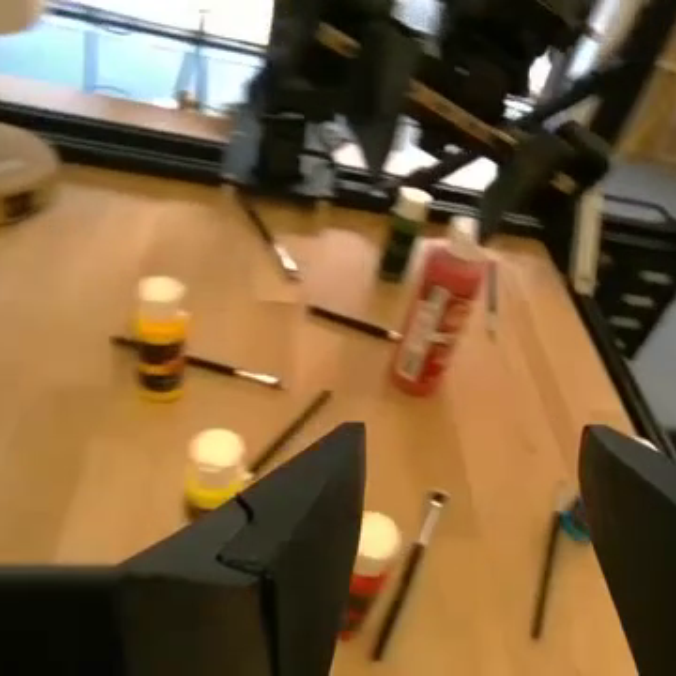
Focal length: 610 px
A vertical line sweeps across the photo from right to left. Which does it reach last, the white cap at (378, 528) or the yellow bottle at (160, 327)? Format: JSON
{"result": "the yellow bottle"}
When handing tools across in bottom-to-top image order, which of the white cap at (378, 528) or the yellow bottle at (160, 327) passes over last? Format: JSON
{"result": "the yellow bottle"}
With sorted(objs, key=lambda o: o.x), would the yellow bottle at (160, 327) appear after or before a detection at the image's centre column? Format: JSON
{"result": "before"}
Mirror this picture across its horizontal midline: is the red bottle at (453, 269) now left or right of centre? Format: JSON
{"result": "right"}
